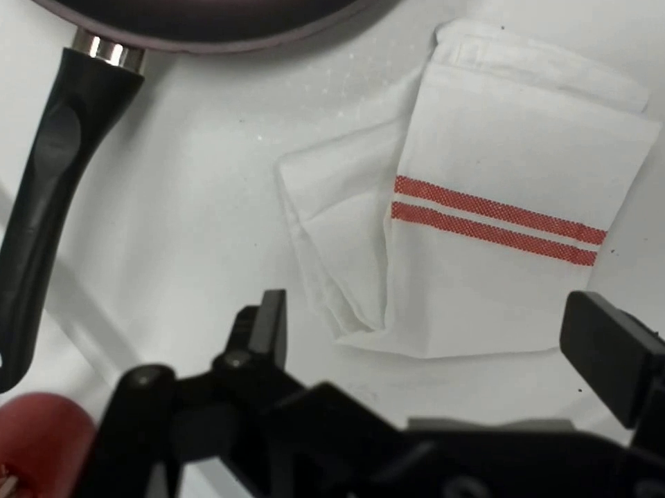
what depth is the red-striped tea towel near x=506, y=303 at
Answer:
32.1 centimetres
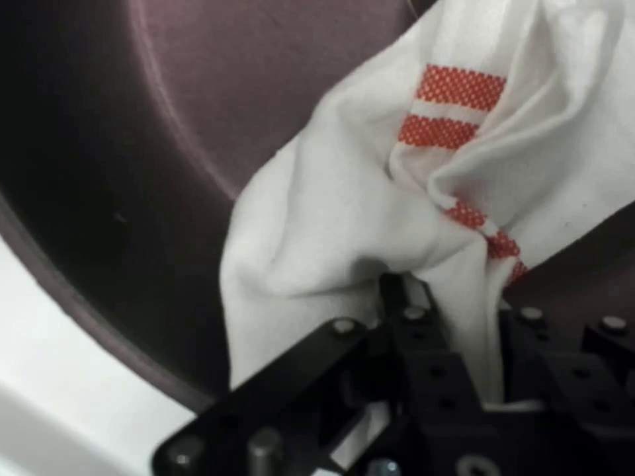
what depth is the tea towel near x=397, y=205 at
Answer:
14.3 centimetres
